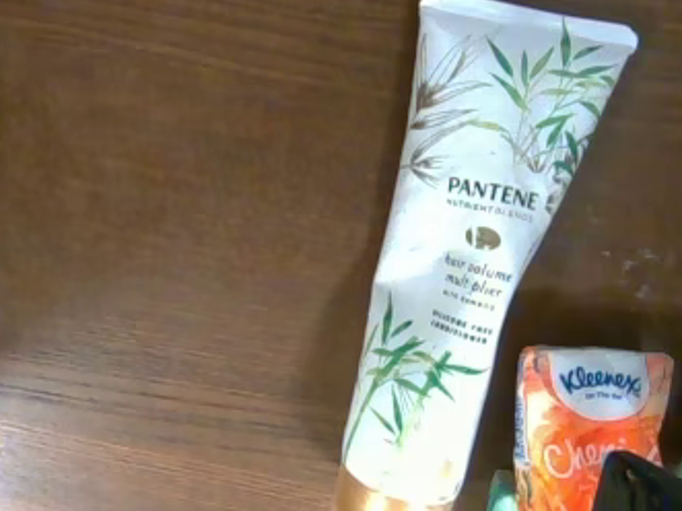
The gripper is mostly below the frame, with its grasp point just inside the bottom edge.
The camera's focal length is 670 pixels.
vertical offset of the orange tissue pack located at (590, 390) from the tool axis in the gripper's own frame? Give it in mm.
Move the gripper 82mm down.

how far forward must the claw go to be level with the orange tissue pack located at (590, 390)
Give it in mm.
Approximately 132mm.

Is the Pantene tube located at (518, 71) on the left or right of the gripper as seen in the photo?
Going by the photo, right.

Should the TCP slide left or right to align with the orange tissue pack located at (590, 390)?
Looks like right.

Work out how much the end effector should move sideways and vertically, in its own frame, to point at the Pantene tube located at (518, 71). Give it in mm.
It's 87mm right and 28mm up.

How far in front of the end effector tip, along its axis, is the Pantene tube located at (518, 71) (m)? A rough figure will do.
Approx. 0.17m.

